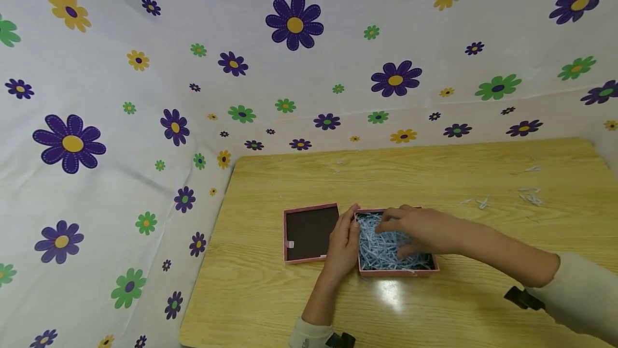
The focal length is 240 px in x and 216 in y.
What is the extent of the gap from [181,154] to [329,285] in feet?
1.58

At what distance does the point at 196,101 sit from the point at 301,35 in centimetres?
33.2

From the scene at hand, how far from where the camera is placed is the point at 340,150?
74.7 centimetres

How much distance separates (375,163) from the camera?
70.6 centimetres

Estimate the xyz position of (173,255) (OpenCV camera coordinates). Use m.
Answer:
(-0.318, 0.214, 0.561)

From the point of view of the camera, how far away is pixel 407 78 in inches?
19.20

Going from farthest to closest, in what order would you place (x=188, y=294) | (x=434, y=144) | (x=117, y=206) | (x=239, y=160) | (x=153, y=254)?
1. (x=239, y=160)
2. (x=434, y=144)
3. (x=188, y=294)
4. (x=153, y=254)
5. (x=117, y=206)

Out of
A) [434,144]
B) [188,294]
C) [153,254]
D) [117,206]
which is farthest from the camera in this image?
[434,144]

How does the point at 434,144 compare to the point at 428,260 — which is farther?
the point at 434,144

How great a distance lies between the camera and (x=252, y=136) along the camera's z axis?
0.74 metres

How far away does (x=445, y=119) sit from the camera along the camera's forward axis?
595 mm

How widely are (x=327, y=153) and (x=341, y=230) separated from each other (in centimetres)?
33.0

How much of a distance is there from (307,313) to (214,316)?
10.53 inches

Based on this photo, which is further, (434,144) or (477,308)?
(434,144)

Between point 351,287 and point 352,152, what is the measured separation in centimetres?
41.2

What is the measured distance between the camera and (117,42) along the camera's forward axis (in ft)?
1.50

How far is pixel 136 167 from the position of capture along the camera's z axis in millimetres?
484

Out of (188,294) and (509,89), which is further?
(188,294)

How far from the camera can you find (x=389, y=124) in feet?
2.06

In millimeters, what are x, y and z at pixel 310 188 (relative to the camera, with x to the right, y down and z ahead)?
(6, 49, 706)

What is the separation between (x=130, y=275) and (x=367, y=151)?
0.65 m

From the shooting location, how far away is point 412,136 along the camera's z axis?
658 millimetres

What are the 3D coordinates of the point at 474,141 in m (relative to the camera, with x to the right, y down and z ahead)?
(0.449, -0.097, 0.640)
